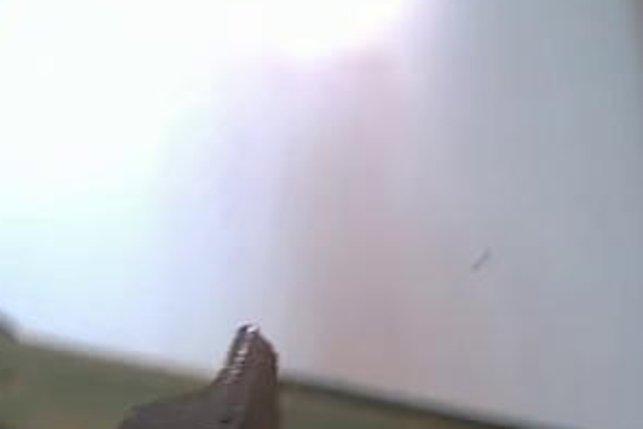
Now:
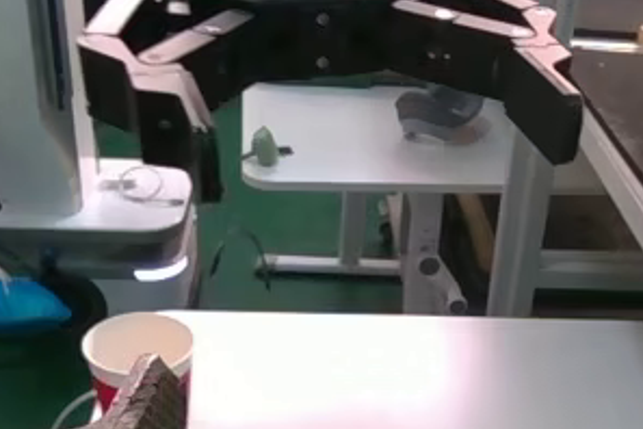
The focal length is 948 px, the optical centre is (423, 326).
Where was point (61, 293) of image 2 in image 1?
out of view
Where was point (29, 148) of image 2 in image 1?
out of view
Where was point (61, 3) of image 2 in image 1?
out of view
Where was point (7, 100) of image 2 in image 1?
out of view
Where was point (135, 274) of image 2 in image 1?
out of view
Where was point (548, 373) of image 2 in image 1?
out of view
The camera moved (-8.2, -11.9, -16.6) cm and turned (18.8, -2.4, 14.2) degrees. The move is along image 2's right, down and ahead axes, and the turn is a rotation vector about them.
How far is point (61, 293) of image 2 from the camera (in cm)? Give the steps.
Match in image 1: out of view, so can't triangulate
Depth ≈ 223.9 cm
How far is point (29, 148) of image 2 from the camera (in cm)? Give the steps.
Match in image 1: out of view, so can't triangulate
Depth ≈ 209.6 cm
